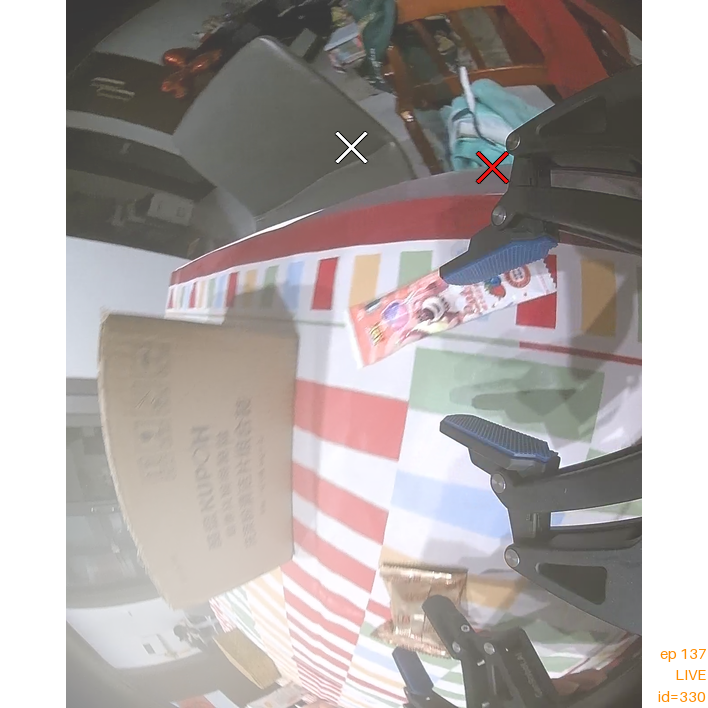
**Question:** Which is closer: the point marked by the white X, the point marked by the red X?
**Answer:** point marked by the red X

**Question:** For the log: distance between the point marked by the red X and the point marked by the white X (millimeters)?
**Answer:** 461

